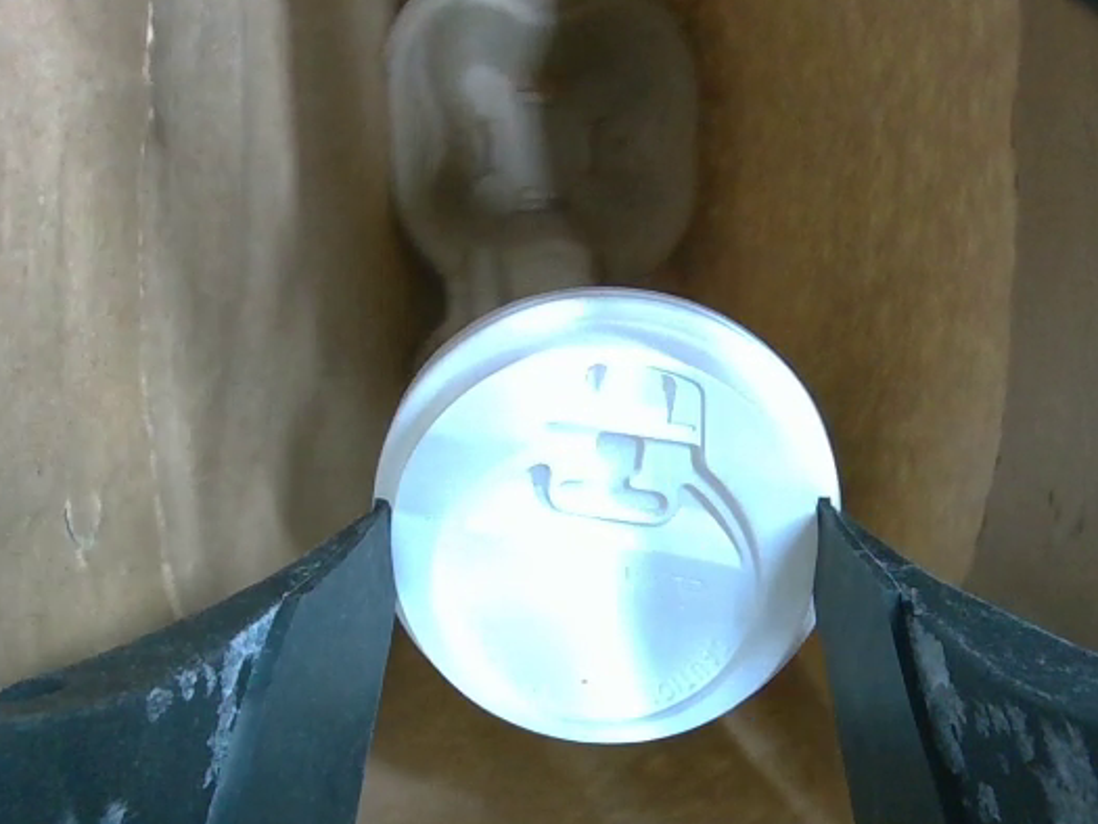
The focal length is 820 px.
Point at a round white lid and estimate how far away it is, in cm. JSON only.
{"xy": [607, 469], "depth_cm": 14.4}
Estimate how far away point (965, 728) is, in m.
0.075
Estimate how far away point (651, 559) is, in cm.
14.7
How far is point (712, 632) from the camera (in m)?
0.148
